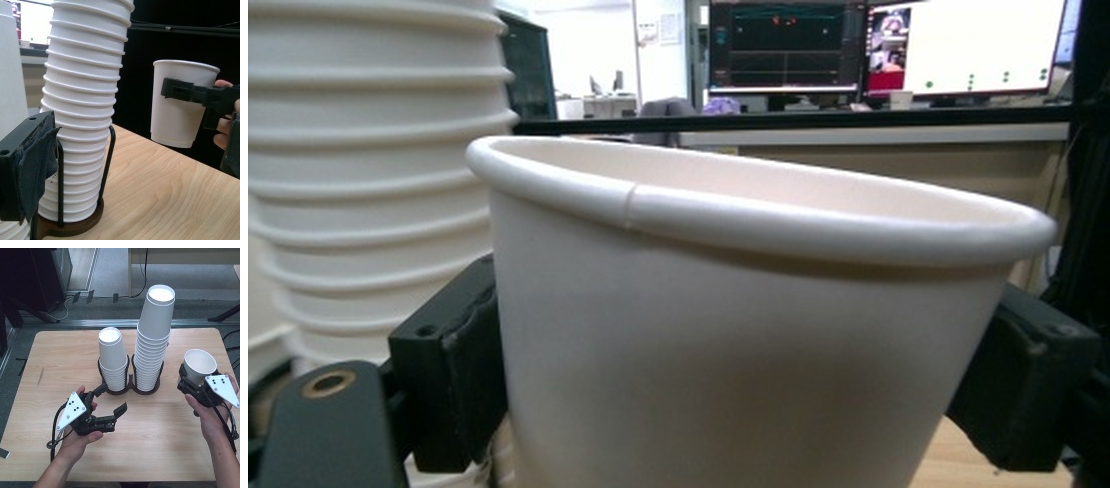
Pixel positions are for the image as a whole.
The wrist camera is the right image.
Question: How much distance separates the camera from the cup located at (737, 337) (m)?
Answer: Looks like 0.049 m.

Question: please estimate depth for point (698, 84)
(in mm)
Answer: Approximately 4385 mm.

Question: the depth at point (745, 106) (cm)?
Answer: The camera is 180.8 cm from point (745, 106).

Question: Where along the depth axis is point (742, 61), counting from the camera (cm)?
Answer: Close to 169.6 cm.

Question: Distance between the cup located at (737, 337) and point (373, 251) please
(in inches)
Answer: Roughly 5.0 in.

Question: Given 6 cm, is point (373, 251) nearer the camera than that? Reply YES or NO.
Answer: NO

